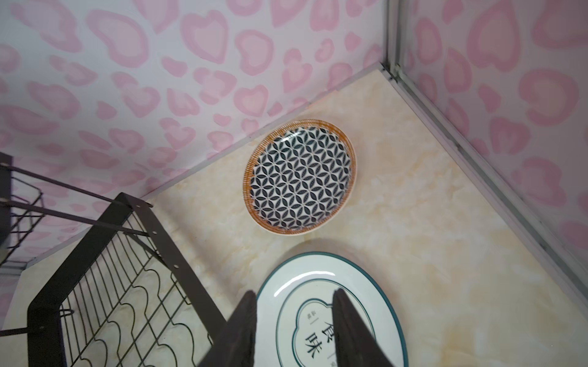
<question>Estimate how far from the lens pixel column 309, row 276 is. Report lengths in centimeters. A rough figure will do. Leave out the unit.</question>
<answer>31</answer>
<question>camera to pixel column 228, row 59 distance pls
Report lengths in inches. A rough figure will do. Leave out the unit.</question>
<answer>14</answer>
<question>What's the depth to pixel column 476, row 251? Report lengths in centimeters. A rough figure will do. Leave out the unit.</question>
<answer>25</answer>
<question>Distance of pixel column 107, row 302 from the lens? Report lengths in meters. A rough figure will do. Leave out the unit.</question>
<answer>0.42</answer>
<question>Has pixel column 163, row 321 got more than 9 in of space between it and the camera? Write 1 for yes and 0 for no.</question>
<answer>1</answer>
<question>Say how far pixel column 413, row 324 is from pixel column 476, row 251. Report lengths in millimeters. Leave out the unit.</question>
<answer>115</answer>
